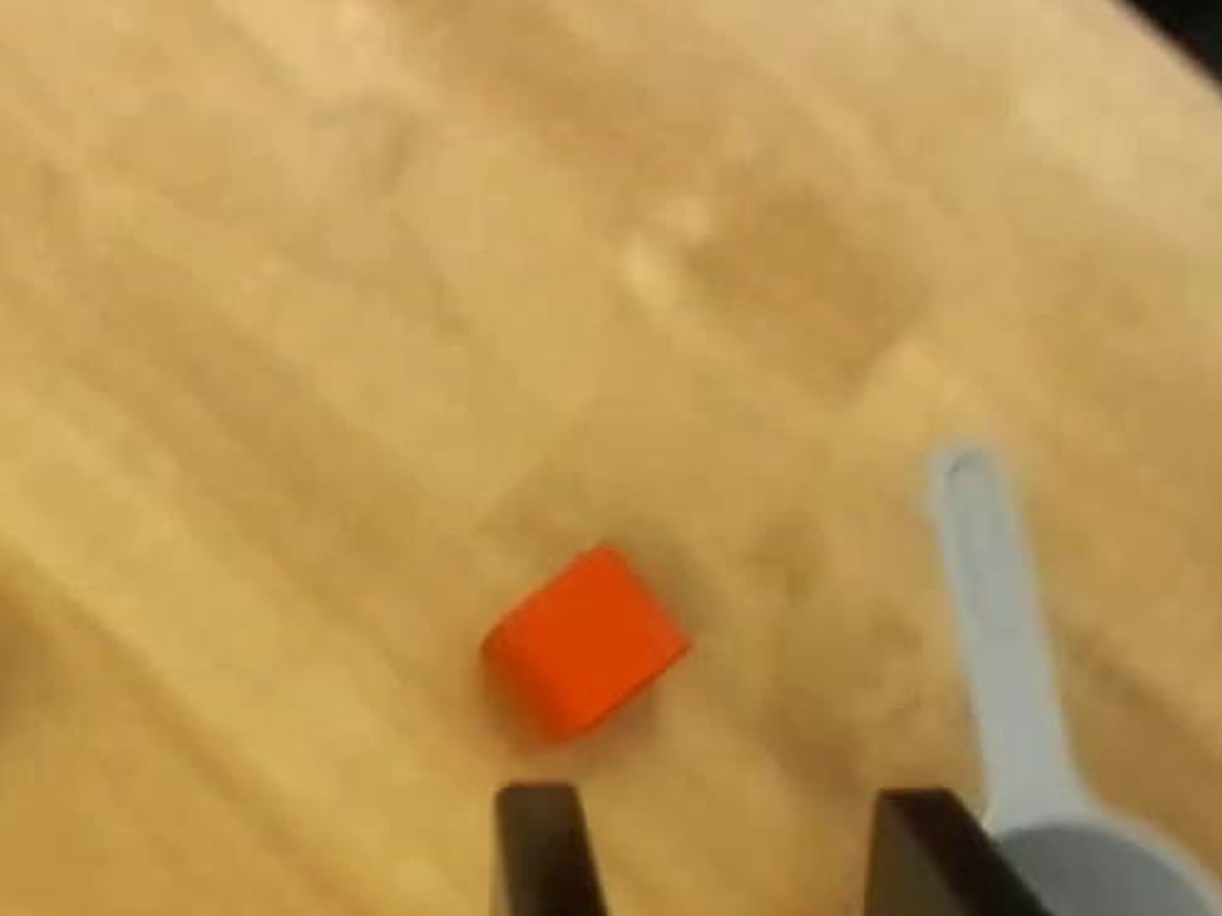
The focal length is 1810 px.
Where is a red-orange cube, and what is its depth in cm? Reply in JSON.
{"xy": [581, 643], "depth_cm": 41.6}
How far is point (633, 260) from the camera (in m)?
0.46
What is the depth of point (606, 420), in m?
0.45
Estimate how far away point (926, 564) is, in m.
0.46
